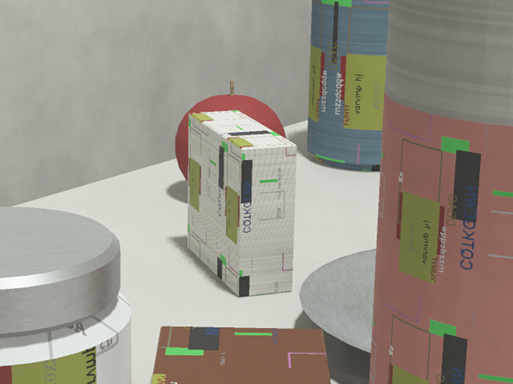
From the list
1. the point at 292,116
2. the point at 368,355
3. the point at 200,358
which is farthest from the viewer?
the point at 292,116

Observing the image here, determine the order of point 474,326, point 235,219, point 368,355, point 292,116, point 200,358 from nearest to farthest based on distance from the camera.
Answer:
point 474,326 → point 200,358 → point 368,355 → point 235,219 → point 292,116

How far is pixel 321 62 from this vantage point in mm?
899

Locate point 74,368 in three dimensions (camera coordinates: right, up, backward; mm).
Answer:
(-44, -43, -307)

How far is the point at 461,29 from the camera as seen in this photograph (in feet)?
1.121

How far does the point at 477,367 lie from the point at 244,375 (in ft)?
0.508

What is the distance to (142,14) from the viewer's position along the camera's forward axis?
1165mm

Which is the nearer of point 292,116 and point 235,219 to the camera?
point 235,219

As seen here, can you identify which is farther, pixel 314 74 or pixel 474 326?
pixel 314 74

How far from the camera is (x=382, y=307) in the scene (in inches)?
15.26

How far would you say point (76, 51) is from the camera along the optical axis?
3.618 feet

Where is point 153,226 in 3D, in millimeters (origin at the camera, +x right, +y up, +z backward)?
(-62, -21, -766)

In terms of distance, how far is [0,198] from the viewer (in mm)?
1060

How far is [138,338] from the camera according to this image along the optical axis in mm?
597

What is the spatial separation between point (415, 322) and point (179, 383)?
14.6 cm

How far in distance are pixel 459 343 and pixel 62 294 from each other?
0.397 feet

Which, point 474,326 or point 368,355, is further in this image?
point 368,355

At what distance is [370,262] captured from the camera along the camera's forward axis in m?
0.658

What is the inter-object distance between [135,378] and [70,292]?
0.256 meters

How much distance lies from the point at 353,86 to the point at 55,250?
588mm

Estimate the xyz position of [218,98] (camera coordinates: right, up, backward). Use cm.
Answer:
(-2.4, 5.9, -81.2)

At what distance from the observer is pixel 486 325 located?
0.357 m

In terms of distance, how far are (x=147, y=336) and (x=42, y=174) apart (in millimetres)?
520
